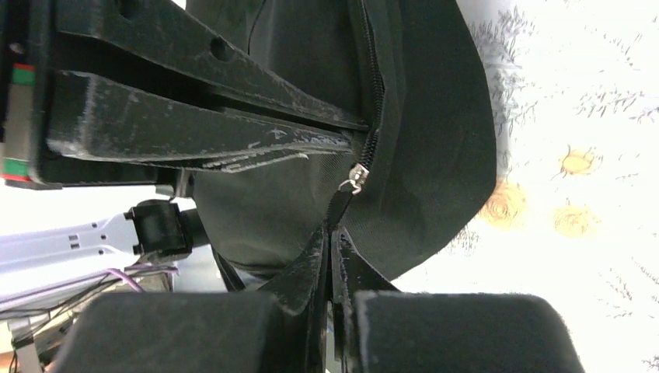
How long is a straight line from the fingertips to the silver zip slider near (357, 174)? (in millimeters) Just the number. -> 28
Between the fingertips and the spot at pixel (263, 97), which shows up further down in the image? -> the fingertips
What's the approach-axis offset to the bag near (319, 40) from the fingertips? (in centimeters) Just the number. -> 10.3
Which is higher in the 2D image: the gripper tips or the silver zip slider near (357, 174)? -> the silver zip slider near (357, 174)
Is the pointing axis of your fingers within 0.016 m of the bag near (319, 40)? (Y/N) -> N
